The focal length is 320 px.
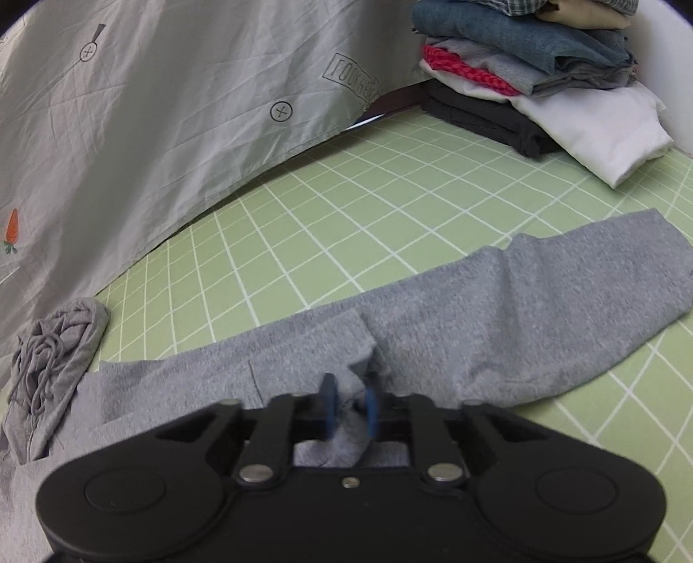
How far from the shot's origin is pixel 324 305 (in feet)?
0.723

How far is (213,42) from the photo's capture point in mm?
273

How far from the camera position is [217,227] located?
358 mm

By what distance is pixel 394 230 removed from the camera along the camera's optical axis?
10.22 inches

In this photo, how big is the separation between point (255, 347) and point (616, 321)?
0.235 metres

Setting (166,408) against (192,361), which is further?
(192,361)

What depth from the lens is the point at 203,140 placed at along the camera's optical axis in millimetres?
342

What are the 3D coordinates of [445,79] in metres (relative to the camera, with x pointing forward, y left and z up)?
(0.351, -0.126, 0.301)

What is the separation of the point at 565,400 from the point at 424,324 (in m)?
0.094

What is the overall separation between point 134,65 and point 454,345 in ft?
1.446

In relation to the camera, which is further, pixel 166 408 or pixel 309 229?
pixel 309 229

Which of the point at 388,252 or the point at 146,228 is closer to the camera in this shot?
the point at 388,252

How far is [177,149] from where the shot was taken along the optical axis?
1.107 feet

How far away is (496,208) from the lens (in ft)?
0.805

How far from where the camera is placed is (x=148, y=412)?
179mm

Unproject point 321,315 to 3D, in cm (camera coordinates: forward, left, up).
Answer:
(21.3, 2.1, -1.0)

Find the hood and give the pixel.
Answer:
(56,347)

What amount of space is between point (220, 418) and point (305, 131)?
14.92 inches
